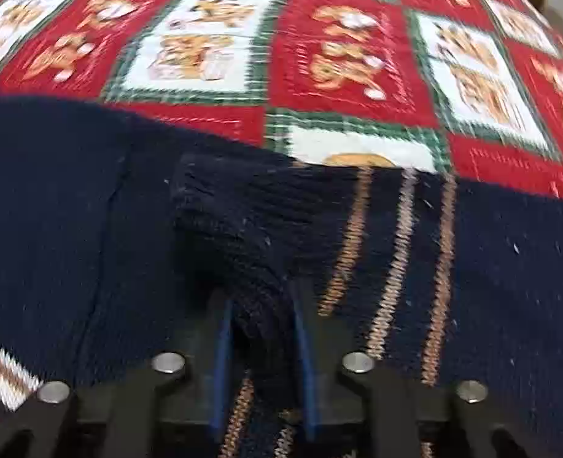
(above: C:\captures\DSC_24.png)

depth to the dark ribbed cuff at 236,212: 13.0 centimetres
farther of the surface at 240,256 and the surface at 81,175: The surface at 81,175
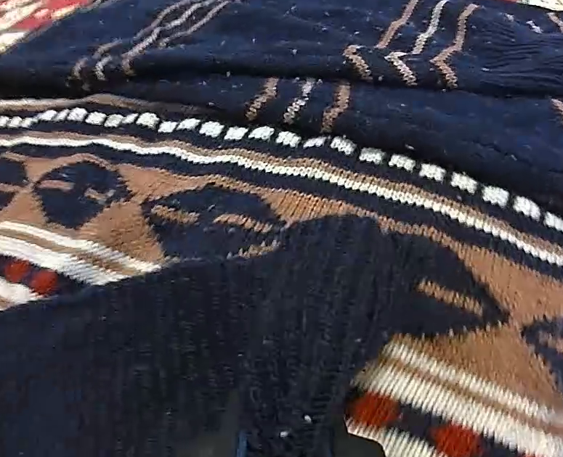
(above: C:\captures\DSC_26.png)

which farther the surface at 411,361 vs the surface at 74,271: The surface at 74,271
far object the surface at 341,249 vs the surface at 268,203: The surface at 268,203
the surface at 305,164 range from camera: 18.1 centimetres
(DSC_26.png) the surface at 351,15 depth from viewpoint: 24.9 centimetres
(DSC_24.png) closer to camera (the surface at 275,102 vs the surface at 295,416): The surface at 295,416
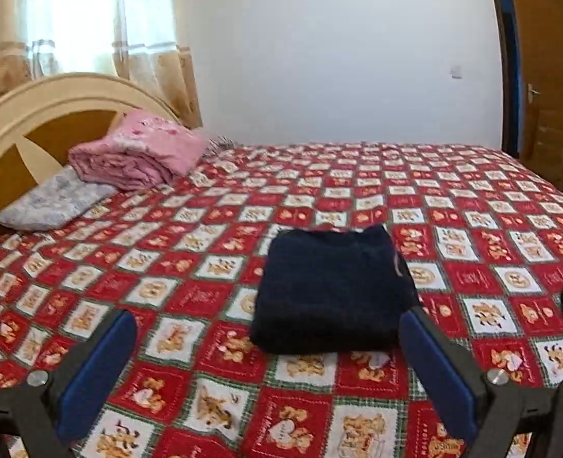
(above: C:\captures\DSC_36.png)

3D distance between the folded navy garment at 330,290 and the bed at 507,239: 46.7 centimetres
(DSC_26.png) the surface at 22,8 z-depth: 51.3 centimetres
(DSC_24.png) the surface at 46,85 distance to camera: 19.4 centimetres
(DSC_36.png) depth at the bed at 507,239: 56.8 centimetres
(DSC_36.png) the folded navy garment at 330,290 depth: 41.0 centimetres
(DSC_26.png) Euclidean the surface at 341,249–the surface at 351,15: 17.6 centimetres
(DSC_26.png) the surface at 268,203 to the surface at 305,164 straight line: 2.5 centimetres
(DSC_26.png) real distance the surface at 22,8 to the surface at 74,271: 57.0 centimetres
